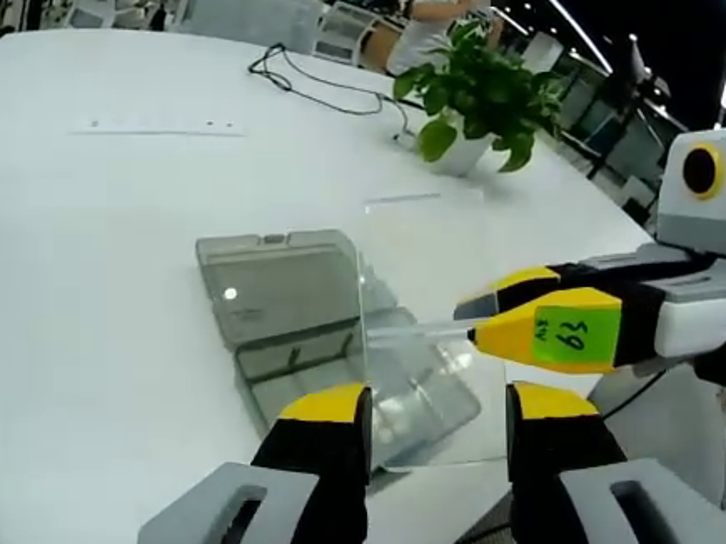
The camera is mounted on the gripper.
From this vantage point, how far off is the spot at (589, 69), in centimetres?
Roughly 378.4cm.

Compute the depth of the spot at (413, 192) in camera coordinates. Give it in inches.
About 22.7in.

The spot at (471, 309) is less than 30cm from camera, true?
yep

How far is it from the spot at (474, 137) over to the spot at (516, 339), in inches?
Roughly 24.0in.

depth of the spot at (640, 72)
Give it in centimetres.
It's about 124.7cm away.

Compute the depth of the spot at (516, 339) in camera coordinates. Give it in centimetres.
Roughly 10.3cm.

